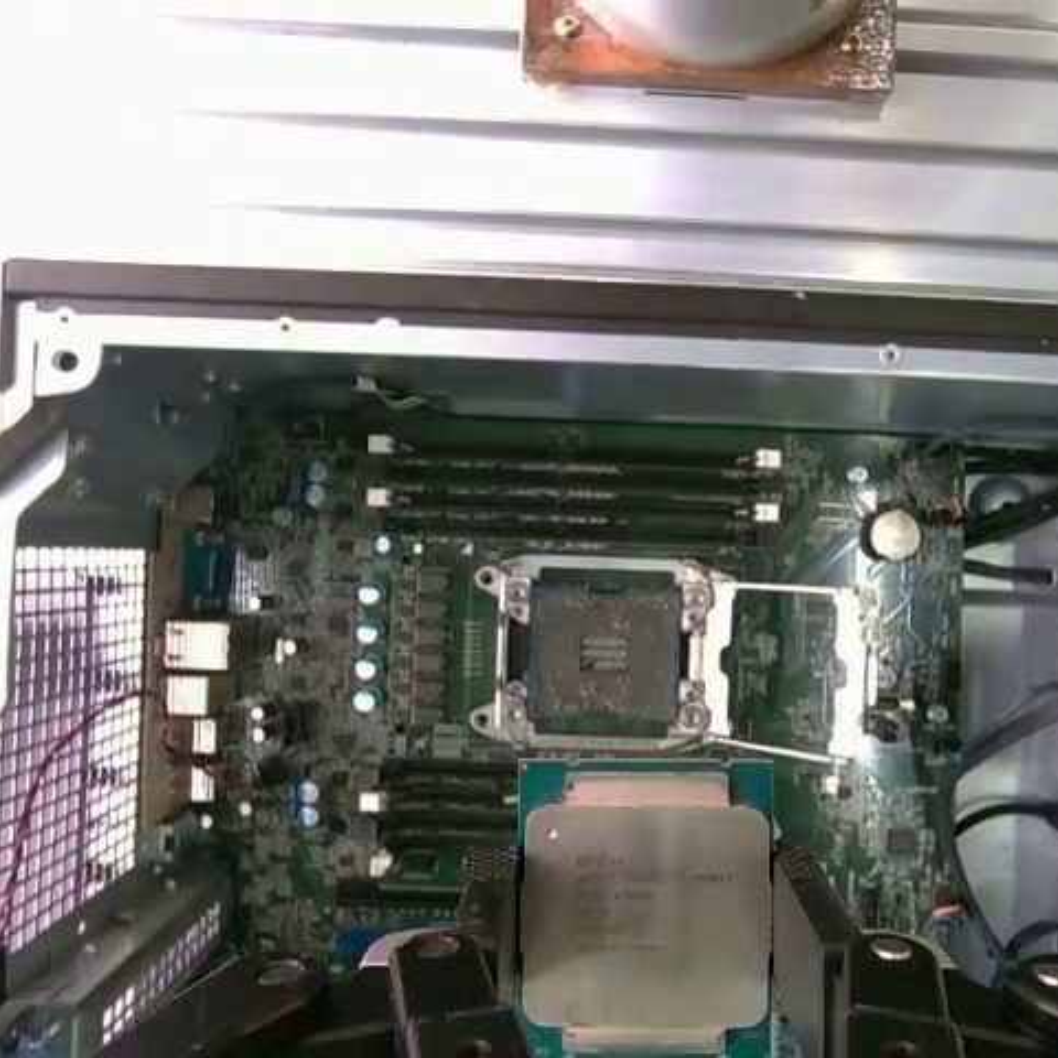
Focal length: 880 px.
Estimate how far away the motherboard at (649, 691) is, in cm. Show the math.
True size ≈ 28.6 cm
Endpoints: (234, 681), (955, 699)
Apparent size = √((955 - 234)² + (699 - 681)²) = 721 px
Depth = focal length × true size / apparent size = 880 × 28.6 / 721 = 34.9 cm
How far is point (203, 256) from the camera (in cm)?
19.5
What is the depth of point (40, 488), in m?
0.209
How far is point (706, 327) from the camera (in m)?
0.199
